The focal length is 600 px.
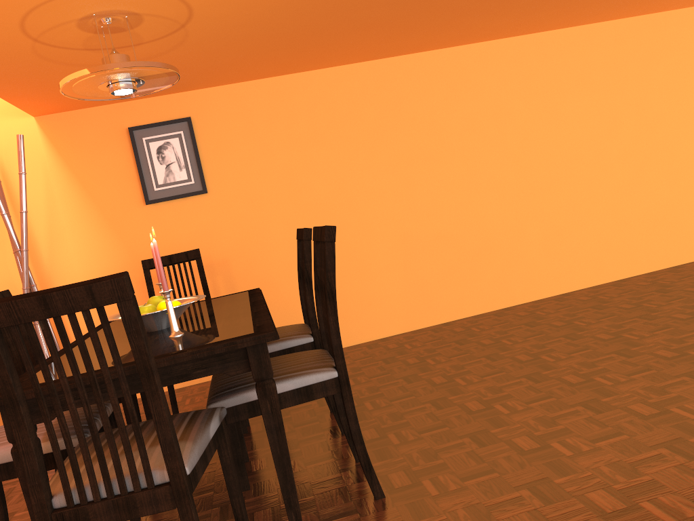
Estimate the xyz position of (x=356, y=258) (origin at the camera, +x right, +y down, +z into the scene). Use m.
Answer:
(0.06, -0.01, 3.77)

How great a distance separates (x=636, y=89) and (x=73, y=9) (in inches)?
138

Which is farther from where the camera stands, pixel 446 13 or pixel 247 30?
pixel 446 13

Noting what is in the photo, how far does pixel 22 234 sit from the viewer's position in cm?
313

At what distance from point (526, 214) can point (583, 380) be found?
71.2 inches

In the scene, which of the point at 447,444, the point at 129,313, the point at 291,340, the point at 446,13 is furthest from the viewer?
the point at 446,13

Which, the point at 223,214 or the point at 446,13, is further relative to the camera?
the point at 223,214

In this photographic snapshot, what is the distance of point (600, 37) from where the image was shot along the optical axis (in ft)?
13.1

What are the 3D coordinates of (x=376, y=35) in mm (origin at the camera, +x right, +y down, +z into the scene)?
(158, -1200, 3211)

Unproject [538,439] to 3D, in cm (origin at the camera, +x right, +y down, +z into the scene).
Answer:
(61, 57, 190)

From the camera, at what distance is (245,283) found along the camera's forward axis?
12.0ft

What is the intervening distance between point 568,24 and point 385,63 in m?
1.23

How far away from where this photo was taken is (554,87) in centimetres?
395

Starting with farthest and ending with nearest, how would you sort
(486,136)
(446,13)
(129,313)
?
1. (486,136)
2. (446,13)
3. (129,313)

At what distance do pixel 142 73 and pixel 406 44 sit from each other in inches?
71.7

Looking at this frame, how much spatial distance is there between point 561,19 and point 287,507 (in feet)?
11.0

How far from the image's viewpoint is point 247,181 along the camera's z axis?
11.9ft

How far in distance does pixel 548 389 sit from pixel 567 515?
91cm

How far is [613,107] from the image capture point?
403 cm

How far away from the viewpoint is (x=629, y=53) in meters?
4.04

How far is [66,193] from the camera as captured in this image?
11.3 feet

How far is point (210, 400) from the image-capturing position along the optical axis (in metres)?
1.63

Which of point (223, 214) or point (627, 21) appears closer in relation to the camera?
point (223, 214)
